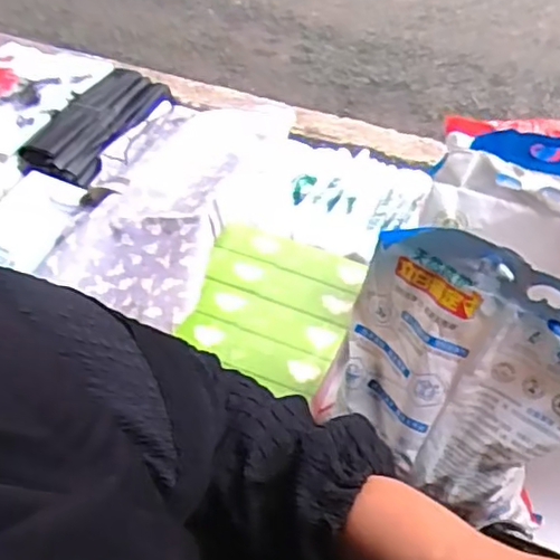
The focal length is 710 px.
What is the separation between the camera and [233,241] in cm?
113.4

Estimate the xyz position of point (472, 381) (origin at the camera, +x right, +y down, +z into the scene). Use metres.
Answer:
(0.222, 0.118, 0.834)

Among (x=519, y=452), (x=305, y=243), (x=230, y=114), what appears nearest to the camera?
(x=519, y=452)

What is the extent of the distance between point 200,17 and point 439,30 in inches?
33.12

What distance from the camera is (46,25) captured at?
2.43 meters

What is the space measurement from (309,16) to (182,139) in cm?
157.7

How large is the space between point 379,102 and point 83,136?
1293mm

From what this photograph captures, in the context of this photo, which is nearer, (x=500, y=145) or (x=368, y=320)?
(x=368, y=320)

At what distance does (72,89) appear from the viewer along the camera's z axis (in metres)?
1.38

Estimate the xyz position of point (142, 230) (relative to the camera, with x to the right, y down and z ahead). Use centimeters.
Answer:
(-21.4, -7.7, 109.8)

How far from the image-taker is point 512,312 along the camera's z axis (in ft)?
2.60

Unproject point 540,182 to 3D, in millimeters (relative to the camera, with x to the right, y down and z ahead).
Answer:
(322, -120, 901)

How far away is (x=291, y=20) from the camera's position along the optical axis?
97.48 inches

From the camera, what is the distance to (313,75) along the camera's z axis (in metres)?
2.35

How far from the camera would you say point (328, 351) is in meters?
1.01

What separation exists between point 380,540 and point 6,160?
1.12 metres

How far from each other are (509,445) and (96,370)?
0.66m

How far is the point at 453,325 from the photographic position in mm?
817

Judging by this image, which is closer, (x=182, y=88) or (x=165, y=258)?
(x=165, y=258)

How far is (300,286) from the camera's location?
1.09m

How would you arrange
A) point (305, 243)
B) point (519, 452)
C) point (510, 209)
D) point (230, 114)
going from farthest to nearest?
1. point (230, 114)
2. point (305, 243)
3. point (510, 209)
4. point (519, 452)

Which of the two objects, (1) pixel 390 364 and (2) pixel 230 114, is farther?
(2) pixel 230 114

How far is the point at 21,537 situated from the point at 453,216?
788mm
